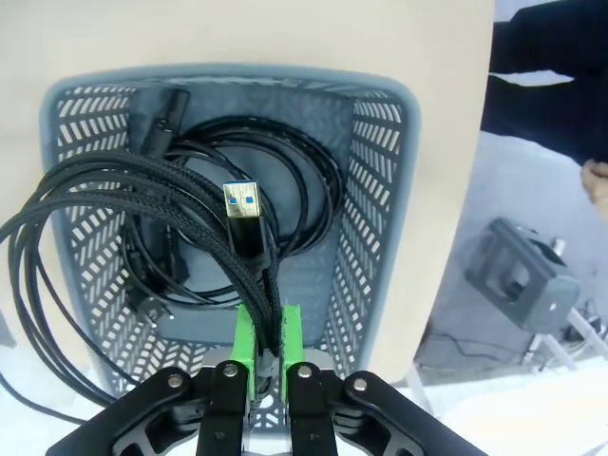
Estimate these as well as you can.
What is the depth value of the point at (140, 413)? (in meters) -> The depth is 0.079m.
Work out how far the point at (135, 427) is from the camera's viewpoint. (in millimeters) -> Maybe 75mm.
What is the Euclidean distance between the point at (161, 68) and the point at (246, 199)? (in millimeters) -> Just about 98mm.
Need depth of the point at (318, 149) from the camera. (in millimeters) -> Close to 293mm.
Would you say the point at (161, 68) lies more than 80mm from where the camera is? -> Yes
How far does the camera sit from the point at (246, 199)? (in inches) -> Looks like 4.7in.
